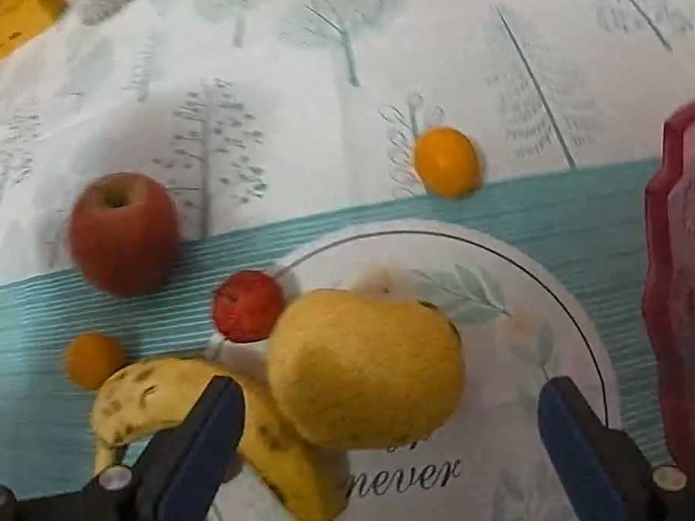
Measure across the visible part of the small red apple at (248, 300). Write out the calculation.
Actual size ~ 3.7 cm
Edge pixels: (226, 340), (265, 272)
Apparent size = sqrt((265 - 226)**2 + (340 - 272)**2) = 78 px
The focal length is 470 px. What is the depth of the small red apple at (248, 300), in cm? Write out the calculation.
Distance = focal length * actual size / apparent size = 470 * 3.7 / 78 = 22.3 cm
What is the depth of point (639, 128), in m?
0.24
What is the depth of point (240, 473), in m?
0.20
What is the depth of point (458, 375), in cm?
16.0
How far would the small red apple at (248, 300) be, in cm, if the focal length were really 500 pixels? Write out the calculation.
Distance = focal length * actual size / apparent size = 500 * 3.7 / 78 = 23.7 cm
